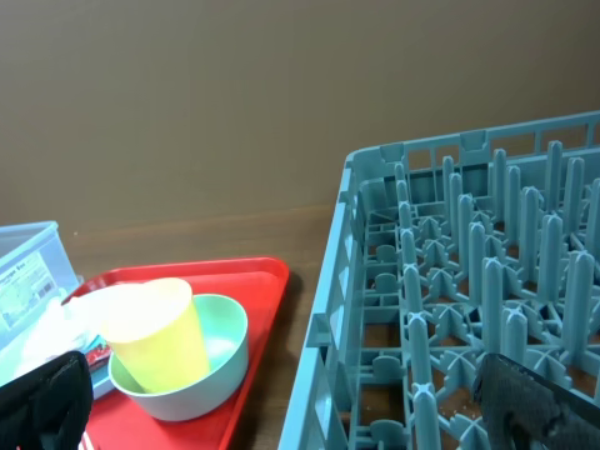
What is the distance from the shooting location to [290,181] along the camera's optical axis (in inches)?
25.11

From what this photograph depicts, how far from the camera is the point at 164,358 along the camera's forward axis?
0.297 meters

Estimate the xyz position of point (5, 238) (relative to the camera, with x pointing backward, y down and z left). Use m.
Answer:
(-0.552, 0.019, 0.415)

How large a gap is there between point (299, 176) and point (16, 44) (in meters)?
0.495

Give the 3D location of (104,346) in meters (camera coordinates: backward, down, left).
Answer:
(-0.399, 0.123, 0.197)

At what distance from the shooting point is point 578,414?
67 millimetres

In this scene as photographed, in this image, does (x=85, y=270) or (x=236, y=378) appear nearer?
(x=236, y=378)

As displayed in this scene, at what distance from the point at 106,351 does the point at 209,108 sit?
37.6 centimetres

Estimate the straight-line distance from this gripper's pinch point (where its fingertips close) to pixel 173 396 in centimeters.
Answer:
23.1

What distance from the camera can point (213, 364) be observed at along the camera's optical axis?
1.201 ft

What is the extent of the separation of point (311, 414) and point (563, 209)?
35.4 cm

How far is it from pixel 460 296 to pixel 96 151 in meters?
0.616

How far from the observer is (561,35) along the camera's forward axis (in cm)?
48.2

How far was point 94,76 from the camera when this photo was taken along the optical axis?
619mm

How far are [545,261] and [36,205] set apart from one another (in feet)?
2.746

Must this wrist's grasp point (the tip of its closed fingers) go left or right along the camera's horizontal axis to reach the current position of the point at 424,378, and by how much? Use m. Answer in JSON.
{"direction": "right", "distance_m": 0.080}

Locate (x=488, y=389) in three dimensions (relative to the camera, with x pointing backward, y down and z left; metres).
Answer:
(-0.093, 0.037, -0.042)

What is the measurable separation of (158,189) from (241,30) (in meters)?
0.301

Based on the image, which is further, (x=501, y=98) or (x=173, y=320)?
(x=501, y=98)

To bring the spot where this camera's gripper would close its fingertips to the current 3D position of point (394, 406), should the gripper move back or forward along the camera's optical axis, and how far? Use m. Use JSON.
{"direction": "forward", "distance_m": 0.200}

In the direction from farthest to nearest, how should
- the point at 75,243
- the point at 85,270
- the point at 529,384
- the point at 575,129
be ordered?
the point at 75,243, the point at 85,270, the point at 575,129, the point at 529,384

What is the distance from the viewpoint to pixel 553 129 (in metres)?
0.462

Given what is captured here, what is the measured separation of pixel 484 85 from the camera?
0.523 meters

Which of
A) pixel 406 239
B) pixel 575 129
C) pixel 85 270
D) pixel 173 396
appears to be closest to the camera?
pixel 173 396

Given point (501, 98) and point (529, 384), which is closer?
point (529, 384)

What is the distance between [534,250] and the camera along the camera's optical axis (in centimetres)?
36.6

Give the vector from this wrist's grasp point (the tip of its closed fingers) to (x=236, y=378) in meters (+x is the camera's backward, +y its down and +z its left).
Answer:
(-0.230, 0.089, 0.047)
